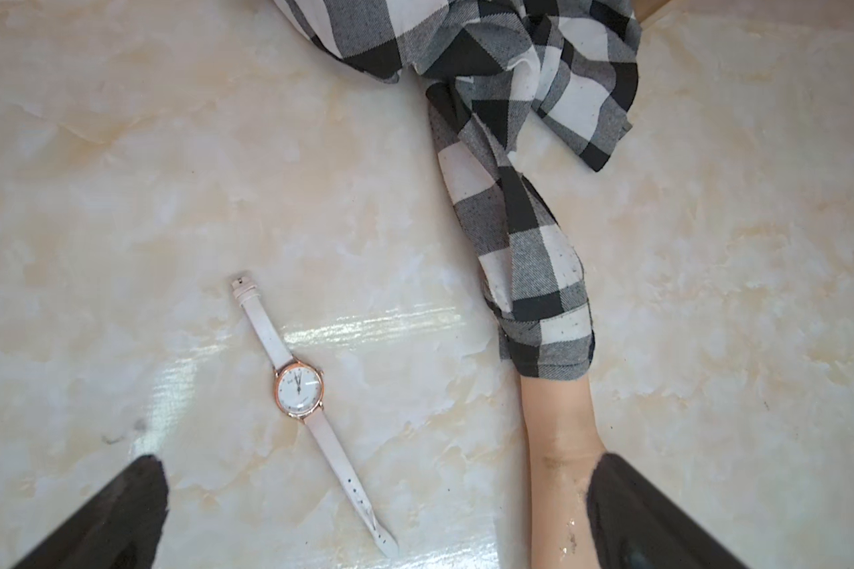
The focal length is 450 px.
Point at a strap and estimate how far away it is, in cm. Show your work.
Pixel: (316, 420)
Edges: (311, 413), (393, 557)
Apparent size = √((393 − 311)² + (557 − 413)²) = 166 px
True size ≈ 9.7 cm
Distance from the camera = focal length × true size / apparent size = 450 × 9.7 / 166 = 26.3 cm
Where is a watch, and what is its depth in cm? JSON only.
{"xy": [298, 381], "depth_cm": 27.6}
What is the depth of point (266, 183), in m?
0.29
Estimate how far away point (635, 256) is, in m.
0.36
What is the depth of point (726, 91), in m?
0.41
